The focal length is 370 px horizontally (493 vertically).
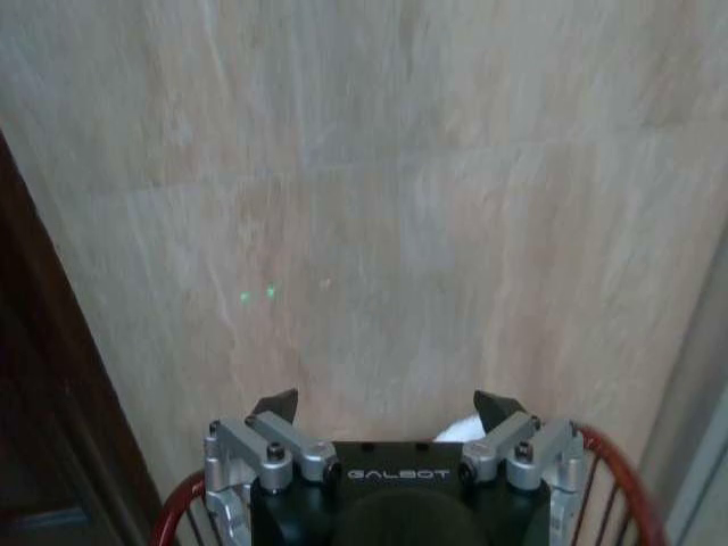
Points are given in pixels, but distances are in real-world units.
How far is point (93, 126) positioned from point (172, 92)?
0.055 metres

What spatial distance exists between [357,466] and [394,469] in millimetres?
13

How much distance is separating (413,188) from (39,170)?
24.5cm

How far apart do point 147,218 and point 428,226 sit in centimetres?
19.5

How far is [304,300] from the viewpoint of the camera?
0.282 meters

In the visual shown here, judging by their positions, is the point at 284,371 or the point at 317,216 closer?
the point at 317,216

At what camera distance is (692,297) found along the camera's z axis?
288 millimetres

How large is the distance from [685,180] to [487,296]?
0.480 feet

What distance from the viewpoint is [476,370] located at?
1.037 feet

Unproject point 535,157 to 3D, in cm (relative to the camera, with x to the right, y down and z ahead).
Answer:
(11.1, -6.1, 24.6)

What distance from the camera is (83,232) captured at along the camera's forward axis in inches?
10.02

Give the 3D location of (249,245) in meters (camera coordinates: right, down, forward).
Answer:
(-0.086, -0.018, 0.263)

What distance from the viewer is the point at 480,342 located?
30.5cm

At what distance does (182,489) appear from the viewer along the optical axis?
33.4 centimetres

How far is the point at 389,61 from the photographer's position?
220mm

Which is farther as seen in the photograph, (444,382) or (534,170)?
(444,382)

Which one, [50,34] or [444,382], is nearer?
[50,34]

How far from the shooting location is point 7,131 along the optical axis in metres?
0.227

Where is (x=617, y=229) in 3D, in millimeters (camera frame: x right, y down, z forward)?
(182, -27, 270)

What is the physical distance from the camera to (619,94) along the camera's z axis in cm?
23.3

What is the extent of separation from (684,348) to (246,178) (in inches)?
13.97
